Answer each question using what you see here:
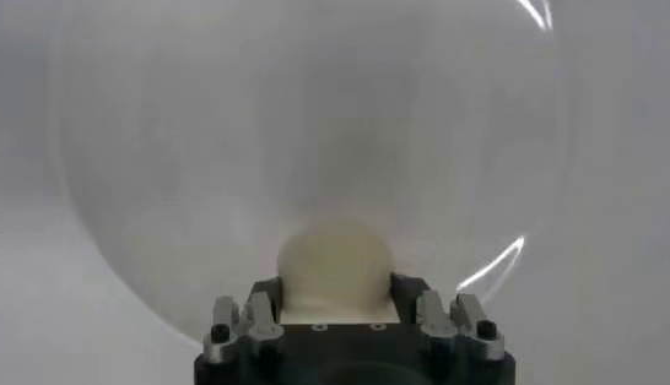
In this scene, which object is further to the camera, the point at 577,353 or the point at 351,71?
the point at 577,353

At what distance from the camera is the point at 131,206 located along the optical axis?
23.1 cm

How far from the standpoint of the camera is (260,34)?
9.48 inches

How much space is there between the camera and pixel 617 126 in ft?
1.043

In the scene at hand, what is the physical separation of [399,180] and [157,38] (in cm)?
17.2

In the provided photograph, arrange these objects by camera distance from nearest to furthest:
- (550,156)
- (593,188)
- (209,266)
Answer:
(209,266) < (550,156) < (593,188)

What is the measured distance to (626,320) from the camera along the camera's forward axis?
352mm

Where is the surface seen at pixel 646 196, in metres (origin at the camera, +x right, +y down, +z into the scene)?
(0.253, 0.004, 0.336)

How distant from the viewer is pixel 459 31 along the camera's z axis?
26.8 cm

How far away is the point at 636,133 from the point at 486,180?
140mm

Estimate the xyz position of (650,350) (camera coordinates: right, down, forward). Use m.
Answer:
(0.279, 0.139, 0.363)

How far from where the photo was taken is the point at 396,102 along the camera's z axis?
0.268 m

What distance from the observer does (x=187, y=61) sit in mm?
232

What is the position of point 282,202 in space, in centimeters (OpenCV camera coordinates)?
(-3.4, 0.7, 25.7)

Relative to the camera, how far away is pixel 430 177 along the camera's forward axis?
0.280 metres

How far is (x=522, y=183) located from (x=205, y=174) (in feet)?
0.715

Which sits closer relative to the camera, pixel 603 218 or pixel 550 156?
pixel 550 156

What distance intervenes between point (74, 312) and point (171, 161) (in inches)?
4.35

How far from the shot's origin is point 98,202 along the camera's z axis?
22.3cm

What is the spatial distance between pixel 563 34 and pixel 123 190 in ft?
1.036

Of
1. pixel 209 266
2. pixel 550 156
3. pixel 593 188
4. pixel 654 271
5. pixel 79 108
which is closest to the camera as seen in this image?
pixel 79 108

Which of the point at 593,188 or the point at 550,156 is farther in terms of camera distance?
the point at 593,188
